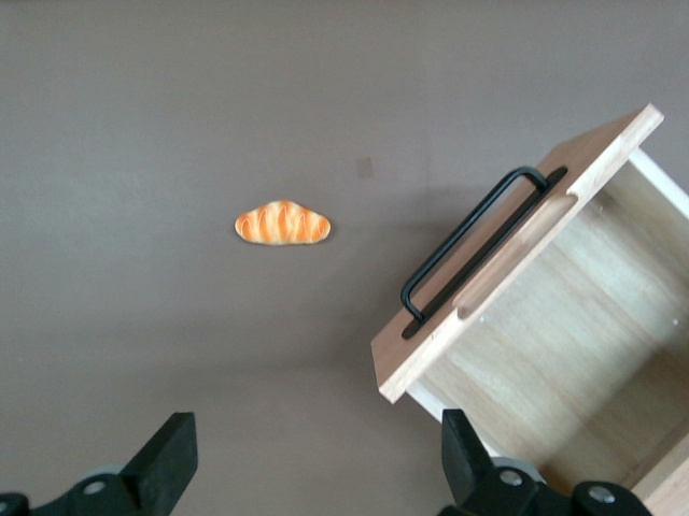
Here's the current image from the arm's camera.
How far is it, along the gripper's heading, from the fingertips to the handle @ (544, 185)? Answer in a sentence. The handle @ (544, 185) lies ahead of the gripper tips, along the gripper axis, by 8.4 inches.
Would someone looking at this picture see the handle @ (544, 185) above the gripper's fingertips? Yes.
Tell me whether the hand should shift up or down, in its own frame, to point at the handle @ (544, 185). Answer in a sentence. In the gripper's frame, the vertical direction toward the handle @ (544, 185) is up.
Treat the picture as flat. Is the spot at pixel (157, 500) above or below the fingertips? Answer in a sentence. In the picture, the spot at pixel (157, 500) is below the fingertips.
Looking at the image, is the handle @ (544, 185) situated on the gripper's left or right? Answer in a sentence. Compared with the jaws, the handle @ (544, 185) is off to the right.
